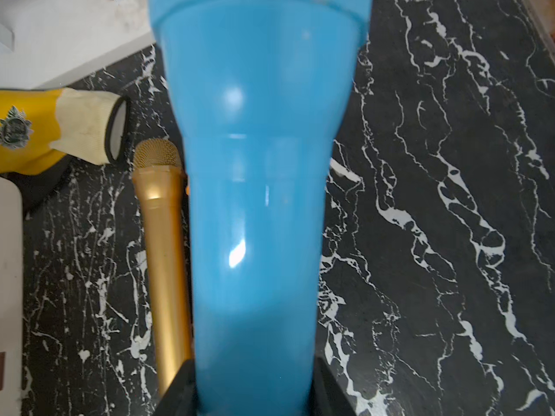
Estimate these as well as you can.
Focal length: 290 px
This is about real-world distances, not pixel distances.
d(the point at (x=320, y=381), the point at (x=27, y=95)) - 0.39 metres
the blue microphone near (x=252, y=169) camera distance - 0.06 metres
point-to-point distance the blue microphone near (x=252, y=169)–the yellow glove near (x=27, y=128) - 0.36 metres
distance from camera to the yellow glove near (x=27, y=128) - 0.29 metres
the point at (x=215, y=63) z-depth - 0.06 metres
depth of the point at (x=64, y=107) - 0.29 metres
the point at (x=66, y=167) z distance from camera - 0.30 metres
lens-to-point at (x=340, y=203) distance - 0.28 metres
